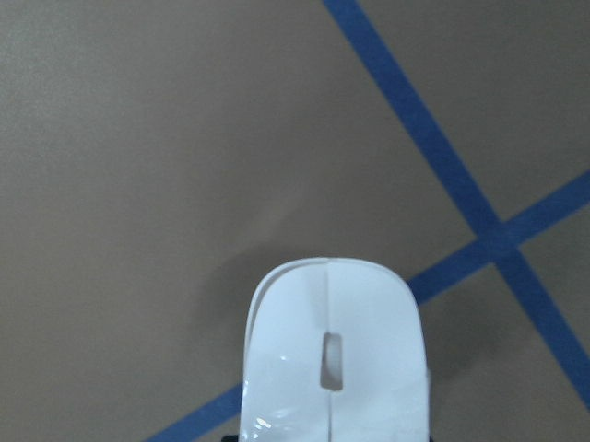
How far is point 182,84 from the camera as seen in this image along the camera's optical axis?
17.4 centimetres

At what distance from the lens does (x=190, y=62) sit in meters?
0.173

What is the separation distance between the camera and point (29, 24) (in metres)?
0.180

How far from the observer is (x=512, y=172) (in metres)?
0.163

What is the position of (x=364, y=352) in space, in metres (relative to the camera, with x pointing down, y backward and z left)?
(0.044, -0.145, -0.024)

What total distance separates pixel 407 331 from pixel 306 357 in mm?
36

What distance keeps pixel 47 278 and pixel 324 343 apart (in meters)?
0.125

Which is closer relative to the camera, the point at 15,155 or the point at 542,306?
the point at 542,306

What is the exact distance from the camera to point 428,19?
0.537 feet

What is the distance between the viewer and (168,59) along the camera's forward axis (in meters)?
0.174

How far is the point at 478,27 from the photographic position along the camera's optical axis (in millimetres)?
162

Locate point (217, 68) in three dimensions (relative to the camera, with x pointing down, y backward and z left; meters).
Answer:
(-0.062, -0.172, 0.031)

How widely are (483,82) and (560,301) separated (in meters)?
0.088

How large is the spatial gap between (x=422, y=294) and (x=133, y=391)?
0.420 feet

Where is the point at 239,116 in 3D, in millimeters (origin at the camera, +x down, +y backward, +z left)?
(-43, -172, 22)

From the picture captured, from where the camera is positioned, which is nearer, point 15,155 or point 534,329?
point 534,329

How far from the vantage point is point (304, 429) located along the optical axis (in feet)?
0.463

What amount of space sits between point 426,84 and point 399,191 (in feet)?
0.138

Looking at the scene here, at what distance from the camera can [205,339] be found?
178mm

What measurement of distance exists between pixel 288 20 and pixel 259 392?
0.140 meters
